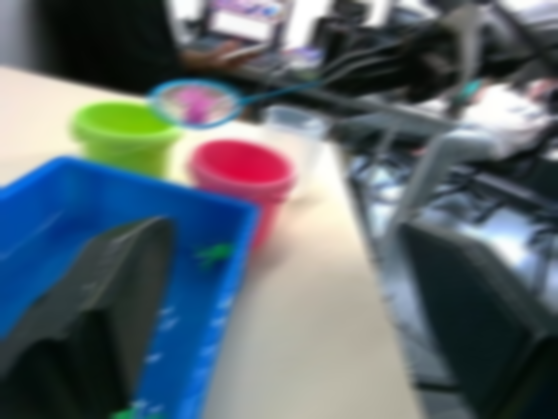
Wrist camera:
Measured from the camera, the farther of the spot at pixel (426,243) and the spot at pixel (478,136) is the spot at pixel (478,136).
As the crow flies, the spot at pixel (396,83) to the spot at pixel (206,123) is 18.7cm.
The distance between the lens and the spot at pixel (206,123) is 35.1cm.
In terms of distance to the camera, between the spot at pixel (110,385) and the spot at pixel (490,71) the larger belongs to the spot at pixel (490,71).
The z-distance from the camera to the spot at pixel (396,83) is 29.4cm.
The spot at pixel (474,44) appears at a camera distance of 26.6cm.
